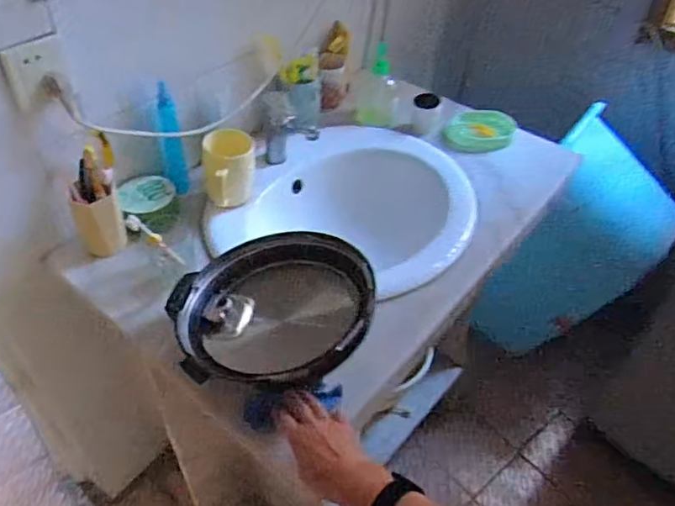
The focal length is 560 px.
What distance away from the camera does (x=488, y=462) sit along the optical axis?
5.076 feet

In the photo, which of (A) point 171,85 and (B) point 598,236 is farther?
(B) point 598,236

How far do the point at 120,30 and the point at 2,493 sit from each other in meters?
1.175

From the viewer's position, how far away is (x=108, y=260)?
87.1 cm

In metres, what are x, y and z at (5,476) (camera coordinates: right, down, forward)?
(-0.841, 0.565, 1.385)

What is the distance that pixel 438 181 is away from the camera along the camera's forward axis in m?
1.031

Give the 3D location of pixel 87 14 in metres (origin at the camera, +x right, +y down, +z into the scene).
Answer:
(-0.380, -0.361, 0.833)

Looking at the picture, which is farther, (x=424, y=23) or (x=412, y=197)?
(x=424, y=23)

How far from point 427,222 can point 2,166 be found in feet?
2.260

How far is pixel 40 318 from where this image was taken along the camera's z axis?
1480 millimetres

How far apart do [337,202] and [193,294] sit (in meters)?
0.409

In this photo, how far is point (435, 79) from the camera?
164.1 centimetres

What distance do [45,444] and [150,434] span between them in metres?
0.282

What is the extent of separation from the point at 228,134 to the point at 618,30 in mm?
1206

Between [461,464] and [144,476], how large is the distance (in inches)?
33.52

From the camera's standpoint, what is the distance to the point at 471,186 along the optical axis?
42.05 inches

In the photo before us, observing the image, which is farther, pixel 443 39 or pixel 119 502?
pixel 443 39

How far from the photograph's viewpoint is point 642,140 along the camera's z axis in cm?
156.4

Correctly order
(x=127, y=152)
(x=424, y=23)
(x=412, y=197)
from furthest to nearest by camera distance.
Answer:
(x=424, y=23), (x=412, y=197), (x=127, y=152)

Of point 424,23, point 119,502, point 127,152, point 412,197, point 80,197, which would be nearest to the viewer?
point 80,197

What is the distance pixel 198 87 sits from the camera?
99.6cm

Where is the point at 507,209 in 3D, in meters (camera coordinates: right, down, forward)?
(0.309, -0.079, 1.026)

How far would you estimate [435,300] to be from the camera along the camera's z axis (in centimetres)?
85.7
